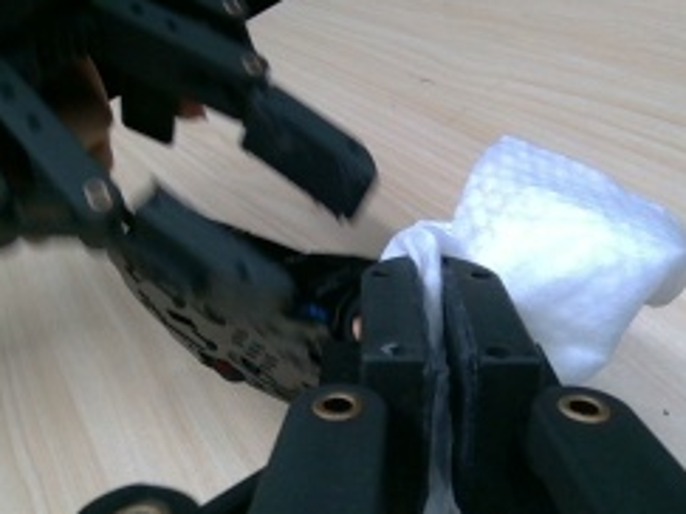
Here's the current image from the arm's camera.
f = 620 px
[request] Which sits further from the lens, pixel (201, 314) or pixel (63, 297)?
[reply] pixel (63, 297)
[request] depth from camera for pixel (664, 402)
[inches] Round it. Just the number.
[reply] 7
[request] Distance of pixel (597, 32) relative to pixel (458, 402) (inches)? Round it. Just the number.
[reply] 12
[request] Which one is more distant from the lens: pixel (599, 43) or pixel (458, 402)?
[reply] pixel (599, 43)
